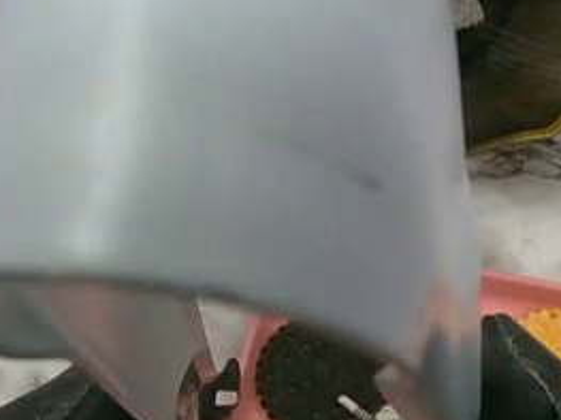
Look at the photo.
Q: Which of these two is further from the camera: the point at (x=269, y=222), the point at (x=7, y=367)? Answer in a sentence.
A: That's the point at (x=7, y=367).
Q: How much distance lies between the point at (x=116, y=18) and the point at (x=269, y=222), point to point? Tell me briefly.
A: Straight line: 0.024 m.
Q: Is it the case that the point at (x=387, y=1) is closer to the camera than the point at (x=495, y=50)? (yes/no)
A: yes
Q: What's the depth to the point at (x=116, y=18)? Answer in a sentence.
A: That's 0.079 m.
Q: What distance is the point at (x=310, y=284) from the camera at? Answer in a sentence.
A: Its depth is about 0.079 m.
Q: In this picture, how far from the camera is the point at (x=252, y=82)? Tell me briefly.
A: About 0.079 m from the camera.
Q: Please determine how far apart the point at (x=310, y=284) and the point at (x=495, y=50) are. Tell me briefly.
A: Best guess: 0.295 m.
